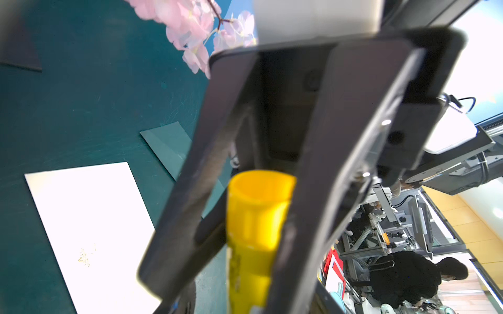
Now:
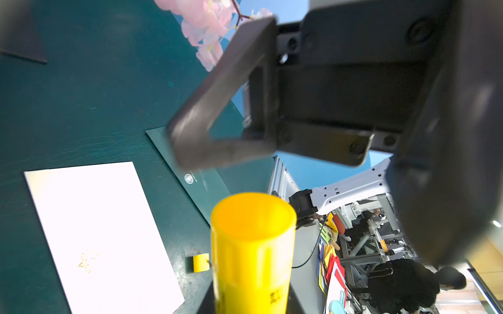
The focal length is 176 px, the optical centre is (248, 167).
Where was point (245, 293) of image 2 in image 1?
moved
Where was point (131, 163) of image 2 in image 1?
[126, 163]
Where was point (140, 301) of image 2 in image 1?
[138, 292]
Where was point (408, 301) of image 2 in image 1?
[410, 292]
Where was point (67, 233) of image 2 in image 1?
[66, 230]
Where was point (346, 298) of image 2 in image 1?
[345, 290]
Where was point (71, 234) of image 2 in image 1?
[71, 231]
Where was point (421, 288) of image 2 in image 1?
[422, 279]
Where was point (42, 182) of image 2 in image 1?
[42, 183]
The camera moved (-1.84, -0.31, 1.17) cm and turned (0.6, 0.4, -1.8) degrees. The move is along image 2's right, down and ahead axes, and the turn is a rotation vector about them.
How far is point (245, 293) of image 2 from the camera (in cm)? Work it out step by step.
Match in image 1: it moved, so can't triangulate
Depth by eye ≈ 5.8 cm
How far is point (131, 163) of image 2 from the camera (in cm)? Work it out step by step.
Match in image 1: (126, 163)
Lens distortion: small
With the camera's turn undone = (126, 163) rotated by (-0.6, -0.4, 1.8) degrees = (124, 161)
Shift in x = 124 - 131 = -7 px, too small to triangulate
Depth by eye ≈ 27.4 cm
